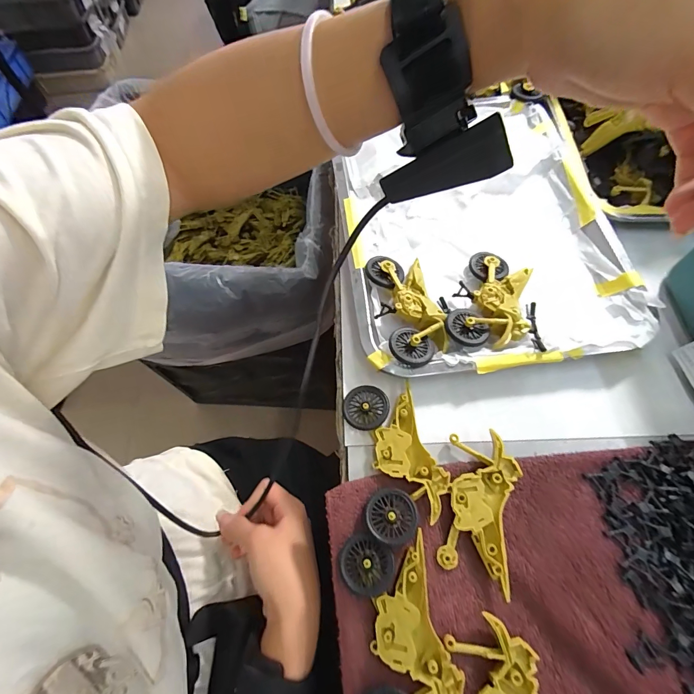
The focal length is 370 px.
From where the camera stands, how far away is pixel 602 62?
144 millimetres

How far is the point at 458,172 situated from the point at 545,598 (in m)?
0.275

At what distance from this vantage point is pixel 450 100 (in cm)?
18.4

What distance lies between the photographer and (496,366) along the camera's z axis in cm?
30.6

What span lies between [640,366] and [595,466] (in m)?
0.110

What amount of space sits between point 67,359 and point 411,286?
0.890ft

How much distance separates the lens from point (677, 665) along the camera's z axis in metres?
0.233

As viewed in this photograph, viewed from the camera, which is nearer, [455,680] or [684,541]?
[455,680]

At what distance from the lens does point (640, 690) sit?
0.727 ft

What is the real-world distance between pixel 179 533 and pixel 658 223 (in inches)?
22.61

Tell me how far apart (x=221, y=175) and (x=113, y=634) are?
27.5cm

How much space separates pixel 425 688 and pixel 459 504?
109 mm

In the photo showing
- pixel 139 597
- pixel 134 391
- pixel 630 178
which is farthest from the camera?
pixel 134 391

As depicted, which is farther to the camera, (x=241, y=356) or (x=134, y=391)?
(x=134, y=391)

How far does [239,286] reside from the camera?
499mm

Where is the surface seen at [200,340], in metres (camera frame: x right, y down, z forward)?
(-0.232, -0.010, 0.583)

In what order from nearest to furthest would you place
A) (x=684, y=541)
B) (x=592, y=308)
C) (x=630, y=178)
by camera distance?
1. (x=684, y=541)
2. (x=592, y=308)
3. (x=630, y=178)

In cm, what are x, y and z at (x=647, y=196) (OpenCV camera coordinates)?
(31.8, -15.9, 38.9)

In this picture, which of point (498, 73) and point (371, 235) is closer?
point (498, 73)

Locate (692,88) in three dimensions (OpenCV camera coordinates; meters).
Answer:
(0.117, -0.088, 0.125)

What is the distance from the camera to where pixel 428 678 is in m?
0.225

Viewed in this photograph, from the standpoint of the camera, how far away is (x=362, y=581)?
248mm

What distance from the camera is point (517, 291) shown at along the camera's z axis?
0.334 metres
